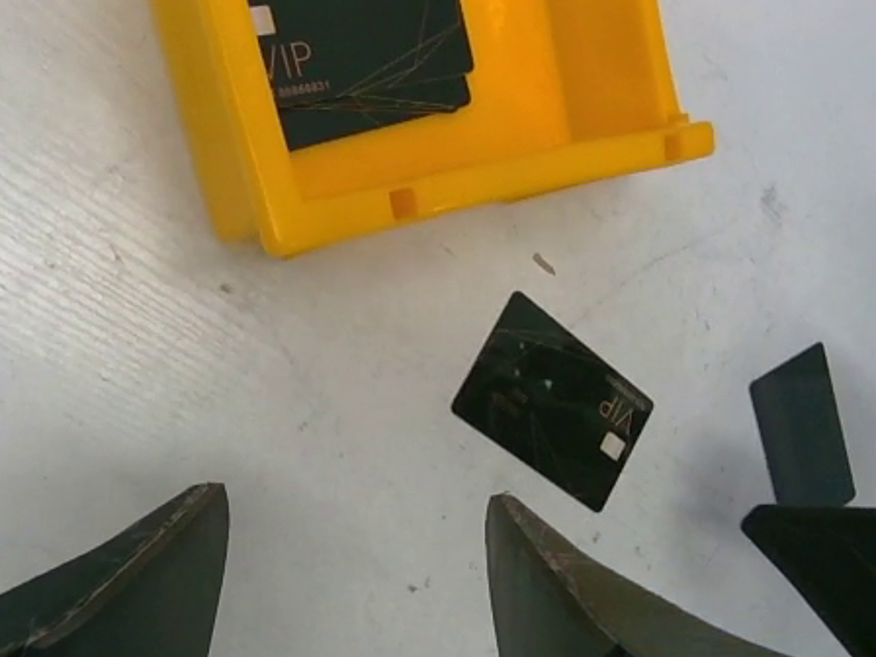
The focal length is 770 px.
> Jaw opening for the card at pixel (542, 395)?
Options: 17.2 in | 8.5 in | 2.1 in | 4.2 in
2.1 in
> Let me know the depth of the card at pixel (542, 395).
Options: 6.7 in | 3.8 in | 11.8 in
11.8 in
